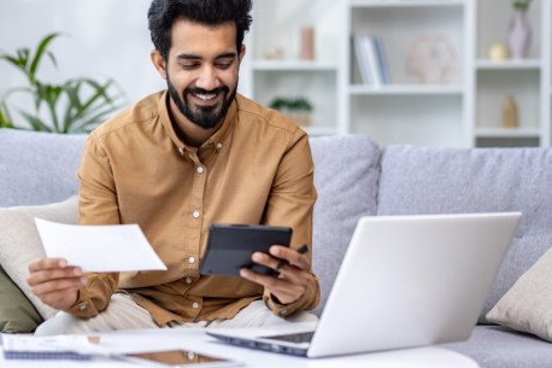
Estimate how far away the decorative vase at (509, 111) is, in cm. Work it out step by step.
Edge pixels: (509, 95), (509, 127)
Actual size ≈ 14.0 cm
Size in the image = 127 − 95 = 32 px
Focal length ≈ 1110 px
Distance from the camera = focal length × actual size / size in the image = 1110 × 14.0 / 32 = 485.6 cm
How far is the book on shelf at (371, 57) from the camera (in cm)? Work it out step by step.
Edge pixels: (365, 34), (376, 86)
Actual size ≈ 22.8 cm
Size in the image = √((376 − 365)² + (86 − 34)²) = 53 px
Distance from the camera = focal length × actual size / size in the image = 1110 × 22.8 / 53 = 477.5 cm
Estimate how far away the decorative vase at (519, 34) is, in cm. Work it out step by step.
Edge pixels: (521, 10), (517, 59)
Actual size ≈ 20.7 cm
Size in the image = √((521 − 517)² + (59 − 10)²) = 49 px
Distance from the camera = focal length × actual size / size in the image = 1110 × 20.7 / 49 = 468.9 cm
